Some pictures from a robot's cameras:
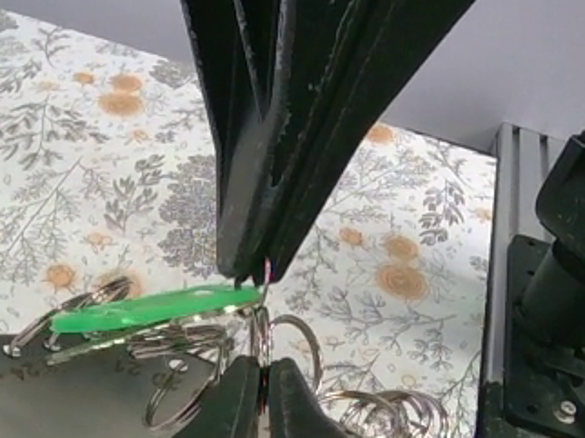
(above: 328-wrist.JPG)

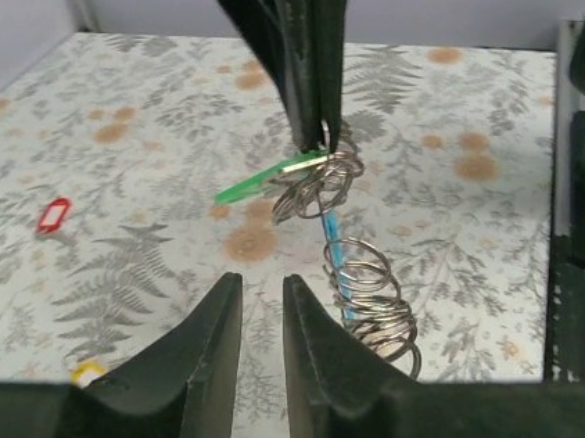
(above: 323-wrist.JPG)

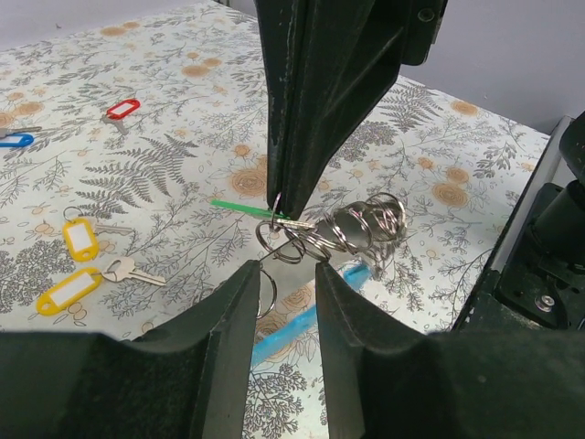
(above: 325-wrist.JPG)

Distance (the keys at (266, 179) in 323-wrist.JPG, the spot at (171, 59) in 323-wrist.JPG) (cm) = 63.8
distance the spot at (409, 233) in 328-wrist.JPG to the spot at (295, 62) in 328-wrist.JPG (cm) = 46.0
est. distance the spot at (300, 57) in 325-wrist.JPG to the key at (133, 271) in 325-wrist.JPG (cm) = 24.4
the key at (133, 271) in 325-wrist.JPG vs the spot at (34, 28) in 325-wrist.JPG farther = spot at (34, 28) in 325-wrist.JPG
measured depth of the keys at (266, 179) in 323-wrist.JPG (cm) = 16.7
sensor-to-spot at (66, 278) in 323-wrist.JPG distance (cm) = 46.3
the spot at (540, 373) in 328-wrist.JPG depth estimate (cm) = 45.9
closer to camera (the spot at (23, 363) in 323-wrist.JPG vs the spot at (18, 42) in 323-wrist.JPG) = spot at (23, 363) in 323-wrist.JPG
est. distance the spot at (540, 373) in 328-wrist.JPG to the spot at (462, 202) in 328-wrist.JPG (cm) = 20.4
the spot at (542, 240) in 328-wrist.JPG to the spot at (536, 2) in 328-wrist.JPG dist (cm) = 24.4
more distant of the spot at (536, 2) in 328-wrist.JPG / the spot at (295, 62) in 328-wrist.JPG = spot at (536, 2) in 328-wrist.JPG
